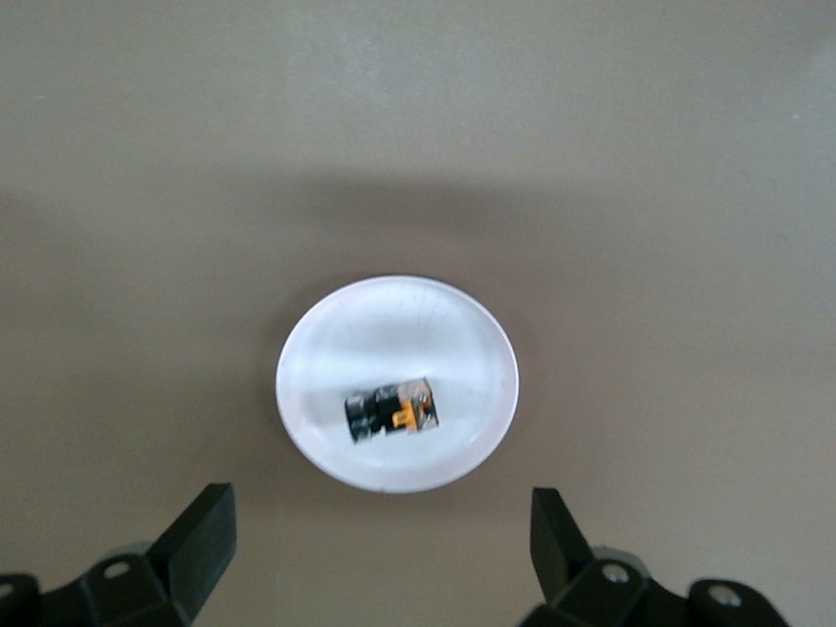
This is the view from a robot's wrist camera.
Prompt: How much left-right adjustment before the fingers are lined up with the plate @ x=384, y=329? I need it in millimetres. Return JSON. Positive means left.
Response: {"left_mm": 15}

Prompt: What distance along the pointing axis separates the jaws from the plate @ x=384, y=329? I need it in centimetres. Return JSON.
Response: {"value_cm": 23.0}

